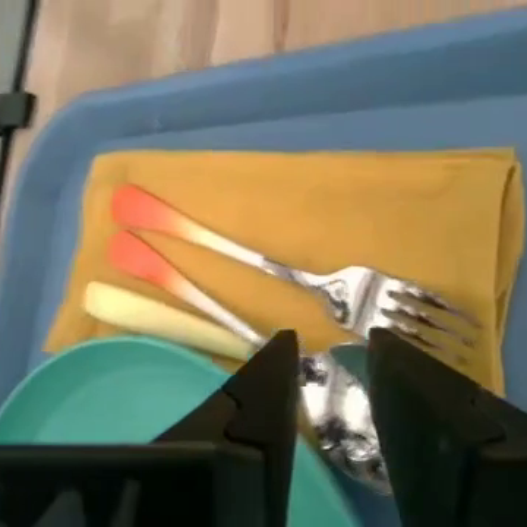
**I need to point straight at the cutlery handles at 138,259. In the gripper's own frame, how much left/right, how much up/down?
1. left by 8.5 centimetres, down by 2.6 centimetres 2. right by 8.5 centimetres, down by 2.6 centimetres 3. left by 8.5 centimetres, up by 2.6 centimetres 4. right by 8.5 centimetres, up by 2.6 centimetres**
1

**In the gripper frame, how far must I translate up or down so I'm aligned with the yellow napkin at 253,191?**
up by 1.3 centimetres

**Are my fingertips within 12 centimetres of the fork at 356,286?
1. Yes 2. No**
1

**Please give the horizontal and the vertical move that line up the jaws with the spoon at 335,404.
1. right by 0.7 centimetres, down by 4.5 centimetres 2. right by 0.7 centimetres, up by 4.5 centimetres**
1

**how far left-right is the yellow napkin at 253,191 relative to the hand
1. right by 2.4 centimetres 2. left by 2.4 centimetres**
2

